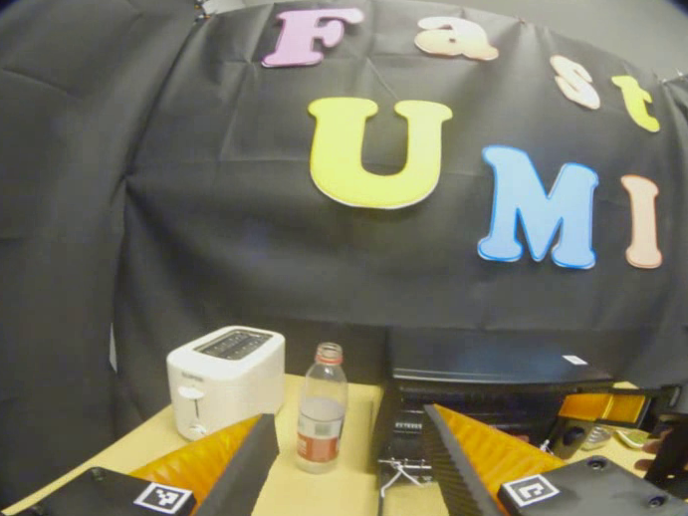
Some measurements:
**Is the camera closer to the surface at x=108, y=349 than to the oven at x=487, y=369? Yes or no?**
No

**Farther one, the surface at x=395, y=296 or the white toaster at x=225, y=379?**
The surface at x=395, y=296

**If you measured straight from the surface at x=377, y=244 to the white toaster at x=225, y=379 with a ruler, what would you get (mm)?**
460 mm

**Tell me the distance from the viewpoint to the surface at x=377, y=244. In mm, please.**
703 mm

